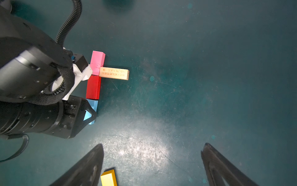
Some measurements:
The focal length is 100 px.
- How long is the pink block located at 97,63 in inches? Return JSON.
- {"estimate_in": 2.4}
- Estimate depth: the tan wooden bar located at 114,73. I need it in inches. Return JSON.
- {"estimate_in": 11.0}
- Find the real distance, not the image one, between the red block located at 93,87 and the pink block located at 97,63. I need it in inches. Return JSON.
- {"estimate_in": 2.4}
